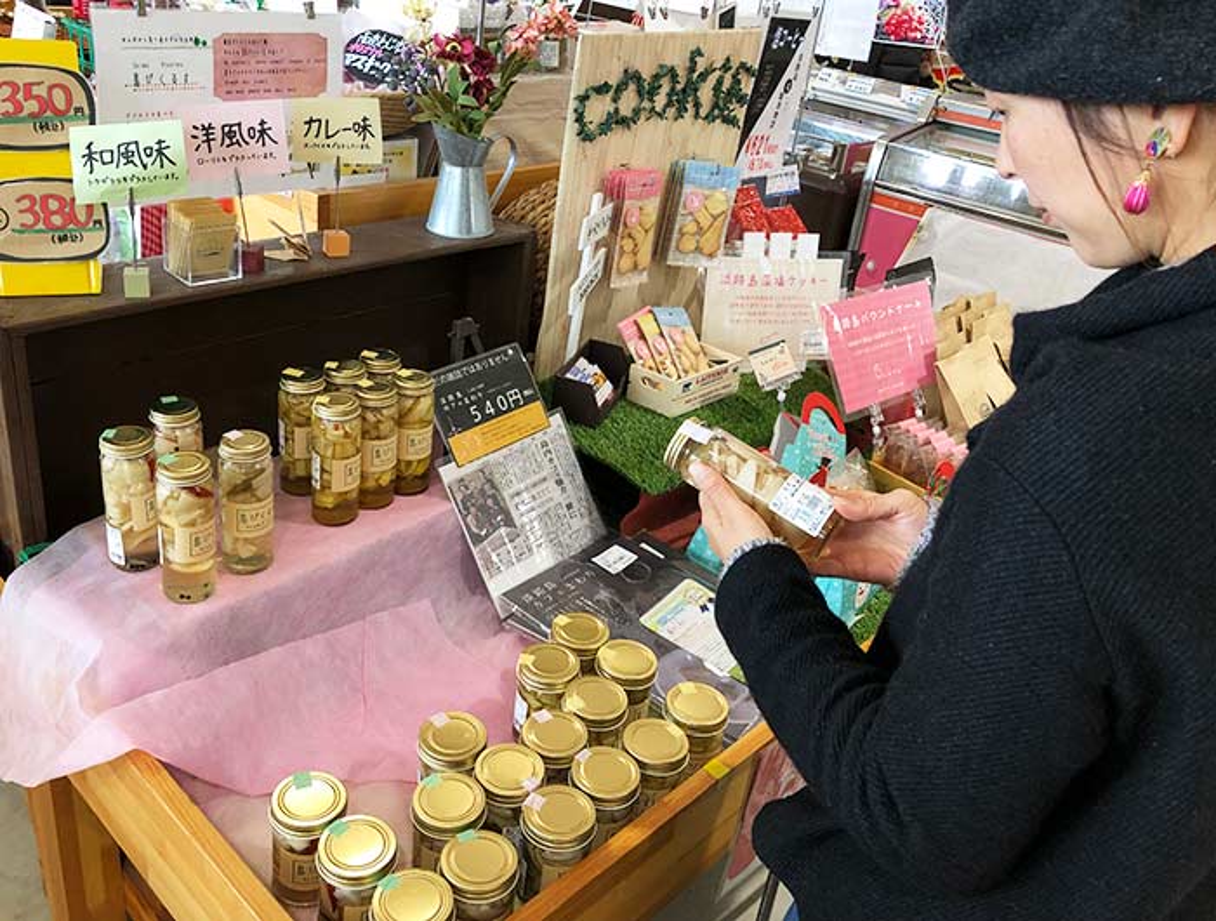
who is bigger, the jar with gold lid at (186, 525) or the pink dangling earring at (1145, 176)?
jar with gold lid
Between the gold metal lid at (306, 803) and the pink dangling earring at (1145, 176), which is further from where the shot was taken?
gold metal lid
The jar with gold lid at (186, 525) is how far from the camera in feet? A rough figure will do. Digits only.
5
